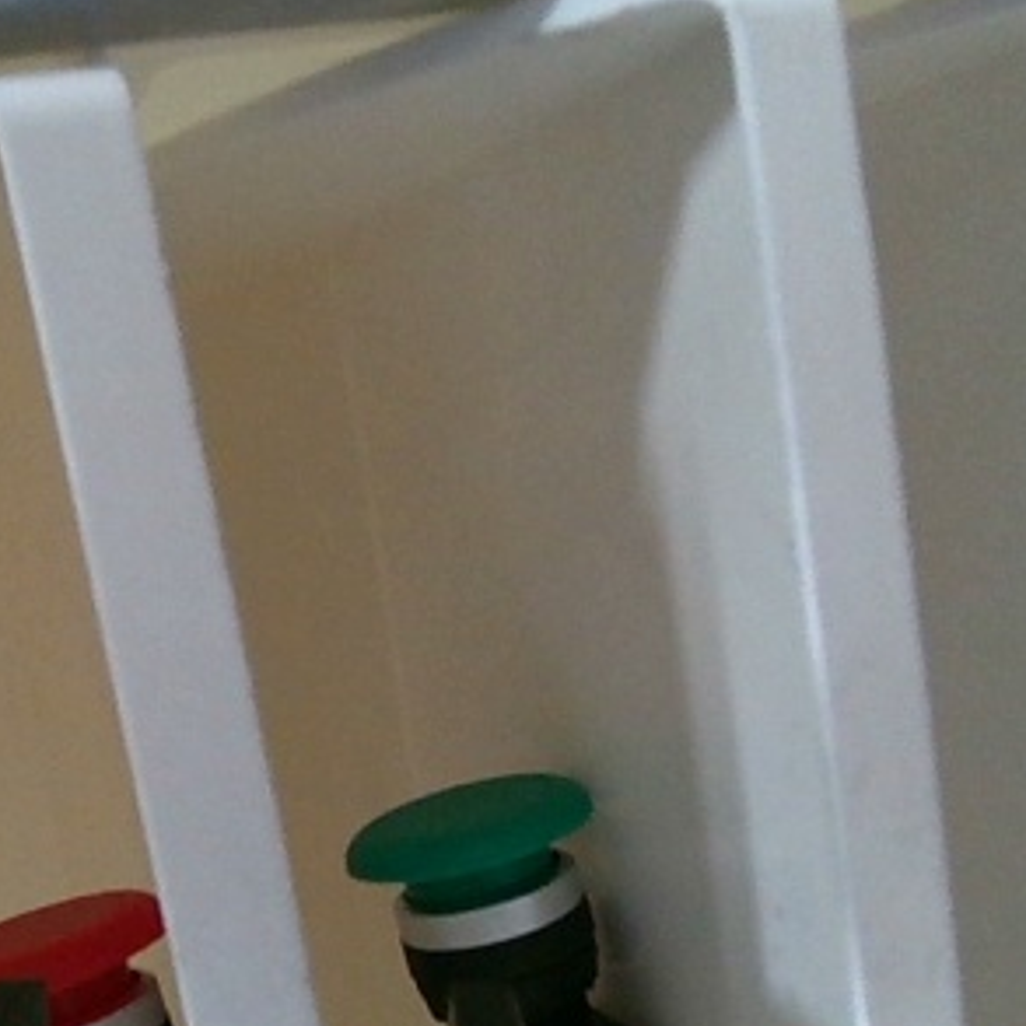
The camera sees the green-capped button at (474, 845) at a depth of 20.2 cm.
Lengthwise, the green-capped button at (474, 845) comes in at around 3.6 cm.
